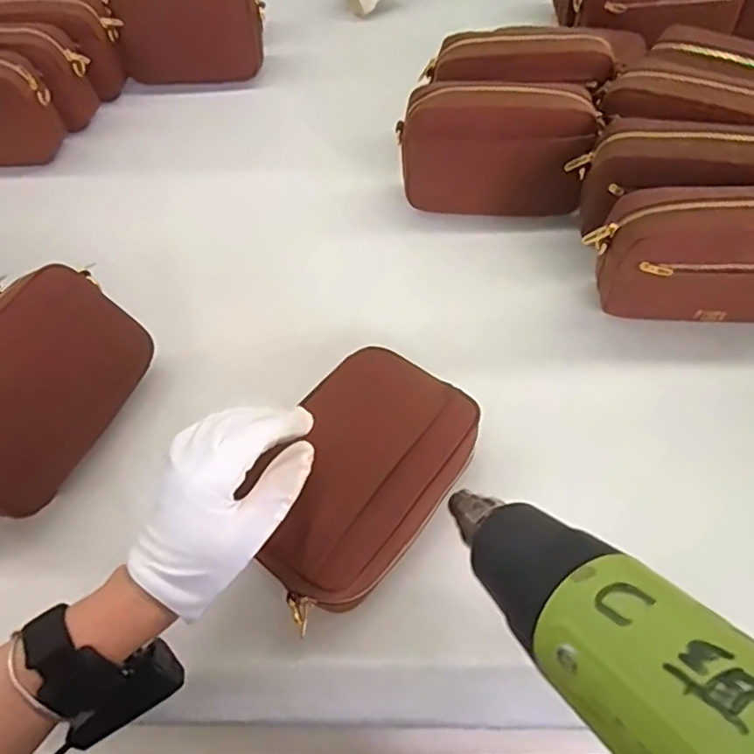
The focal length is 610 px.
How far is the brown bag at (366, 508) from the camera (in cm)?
45.8
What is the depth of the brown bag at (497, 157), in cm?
65.3
